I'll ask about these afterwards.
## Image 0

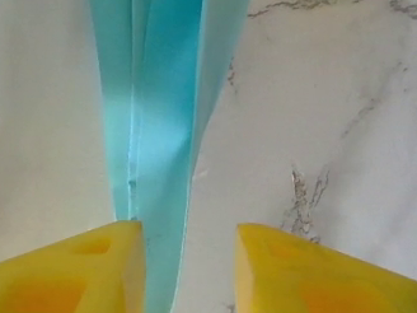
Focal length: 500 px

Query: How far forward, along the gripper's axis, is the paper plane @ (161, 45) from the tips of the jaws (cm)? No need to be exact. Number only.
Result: 3
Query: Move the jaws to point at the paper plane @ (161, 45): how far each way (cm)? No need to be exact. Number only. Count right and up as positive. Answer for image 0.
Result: (-1, +3)
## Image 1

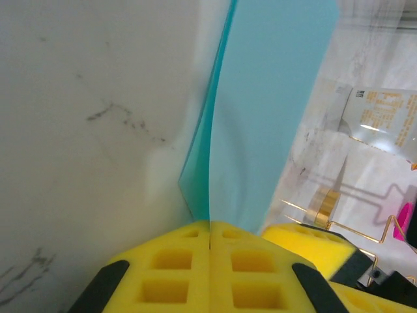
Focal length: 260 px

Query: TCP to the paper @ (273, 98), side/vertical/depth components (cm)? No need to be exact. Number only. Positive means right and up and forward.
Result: (+3, +4, +5)
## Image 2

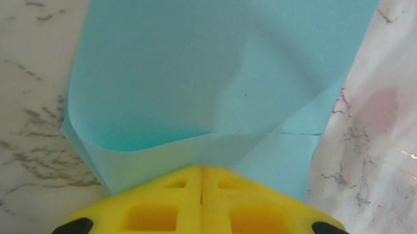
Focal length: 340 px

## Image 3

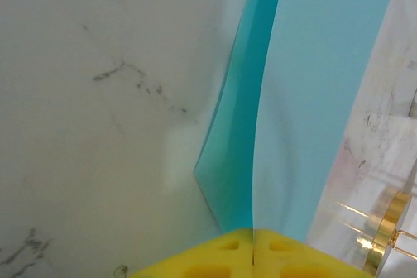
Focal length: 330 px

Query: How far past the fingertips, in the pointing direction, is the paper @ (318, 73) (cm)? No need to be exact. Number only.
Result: 5
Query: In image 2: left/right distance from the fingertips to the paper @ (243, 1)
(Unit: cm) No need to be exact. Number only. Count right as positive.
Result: +1
